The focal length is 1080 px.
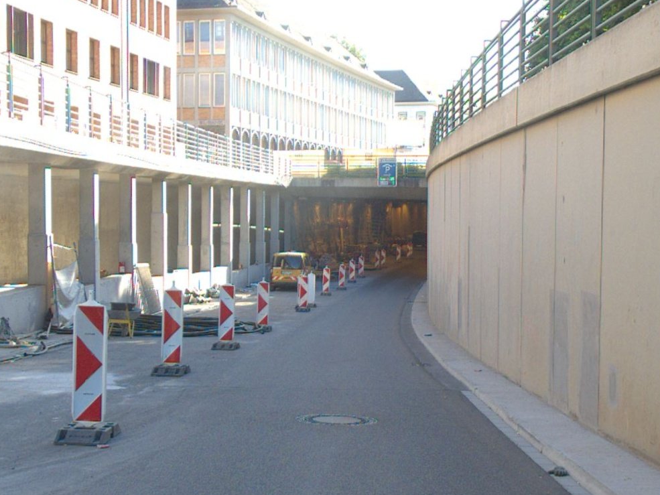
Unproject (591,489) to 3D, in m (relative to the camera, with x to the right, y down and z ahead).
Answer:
(1.90, 1.67, 7.80)

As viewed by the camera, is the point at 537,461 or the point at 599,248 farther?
the point at 599,248

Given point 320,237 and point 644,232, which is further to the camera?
point 320,237

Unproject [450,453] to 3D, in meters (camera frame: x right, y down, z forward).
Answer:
(1.03, 1.68, 9.18)

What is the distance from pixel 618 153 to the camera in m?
9.50

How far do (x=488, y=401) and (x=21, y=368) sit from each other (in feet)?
22.8

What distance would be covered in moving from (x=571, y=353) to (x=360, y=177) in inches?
2017

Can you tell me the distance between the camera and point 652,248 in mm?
8431

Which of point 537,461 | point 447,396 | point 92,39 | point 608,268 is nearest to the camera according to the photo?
point 537,461

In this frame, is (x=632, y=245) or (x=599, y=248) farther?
(x=599, y=248)

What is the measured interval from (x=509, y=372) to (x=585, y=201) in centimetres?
480

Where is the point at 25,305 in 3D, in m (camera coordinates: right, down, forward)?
(-6.24, 1.14, 22.09)

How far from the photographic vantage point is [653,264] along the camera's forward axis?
8427mm

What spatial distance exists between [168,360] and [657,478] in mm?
9245

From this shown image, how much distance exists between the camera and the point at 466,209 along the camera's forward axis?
21.0 meters

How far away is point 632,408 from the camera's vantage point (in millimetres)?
9012

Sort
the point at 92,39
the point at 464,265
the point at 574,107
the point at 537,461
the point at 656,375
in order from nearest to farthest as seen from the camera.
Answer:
1. the point at 656,375
2. the point at 537,461
3. the point at 574,107
4. the point at 464,265
5. the point at 92,39

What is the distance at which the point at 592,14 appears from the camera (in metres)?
10.6

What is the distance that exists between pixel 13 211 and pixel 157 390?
23736 millimetres

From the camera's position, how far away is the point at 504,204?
51.6 ft

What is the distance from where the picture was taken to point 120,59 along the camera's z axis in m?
63.3

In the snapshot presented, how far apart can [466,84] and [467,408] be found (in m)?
11.5

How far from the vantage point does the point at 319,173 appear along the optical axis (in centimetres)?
6278
